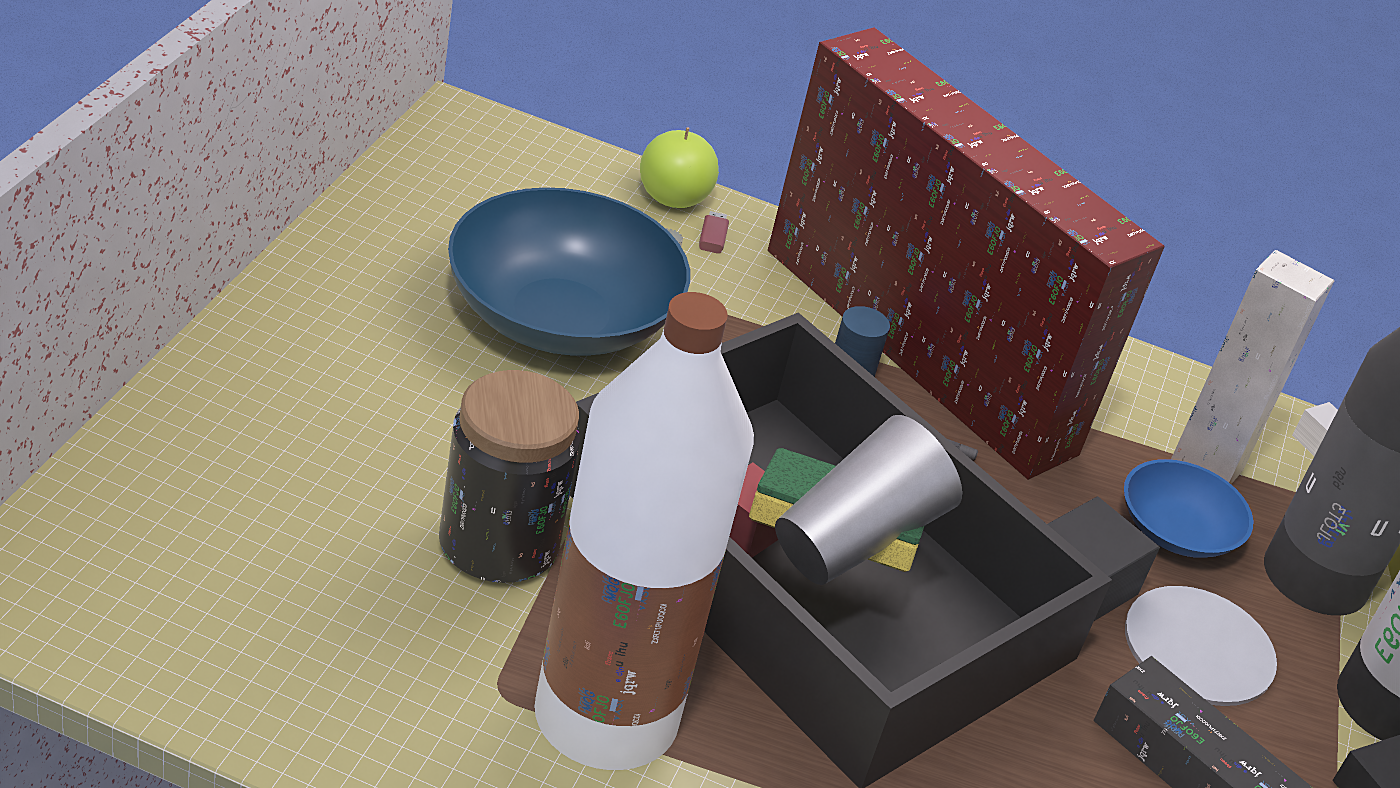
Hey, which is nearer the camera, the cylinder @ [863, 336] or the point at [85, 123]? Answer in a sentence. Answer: In this photo, of the cylinder @ [863, 336] and the point at [85, 123], the one closer to the camera is the point at [85, 123].
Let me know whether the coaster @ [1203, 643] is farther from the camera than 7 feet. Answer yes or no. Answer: No
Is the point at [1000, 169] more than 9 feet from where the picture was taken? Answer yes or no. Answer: No
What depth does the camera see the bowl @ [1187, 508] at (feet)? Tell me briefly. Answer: The bowl @ [1187, 508] appears at a camera distance of 4.7 feet.
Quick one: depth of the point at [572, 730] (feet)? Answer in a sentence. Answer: Along the camera's viewing axis, the point at [572, 730] is 3.8 feet out.
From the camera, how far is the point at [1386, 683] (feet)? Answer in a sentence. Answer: From the lens, the point at [1386, 683] is about 4.2 feet away.
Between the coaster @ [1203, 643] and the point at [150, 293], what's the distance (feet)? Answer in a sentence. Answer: The distance from the coaster @ [1203, 643] to the point at [150, 293] is 2.4 feet.
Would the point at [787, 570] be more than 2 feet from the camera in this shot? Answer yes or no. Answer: Yes
